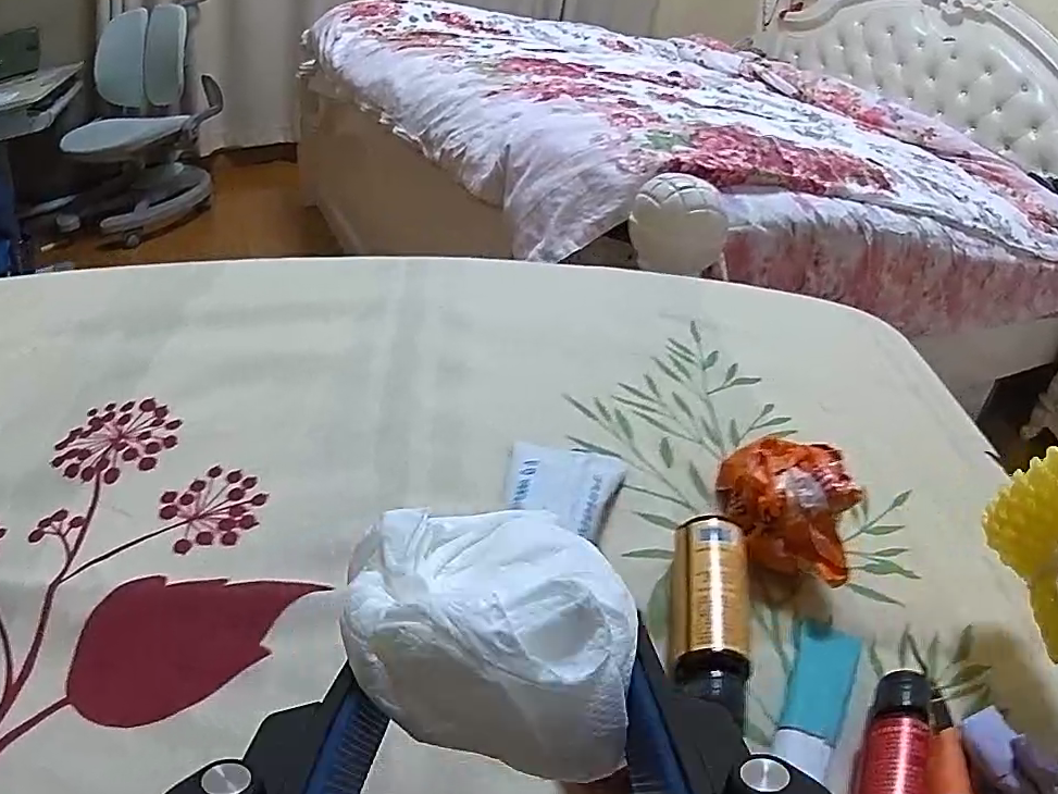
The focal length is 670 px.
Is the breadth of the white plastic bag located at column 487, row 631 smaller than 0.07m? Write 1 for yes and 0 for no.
1
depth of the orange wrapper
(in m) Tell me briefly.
Estimated at 0.206m.
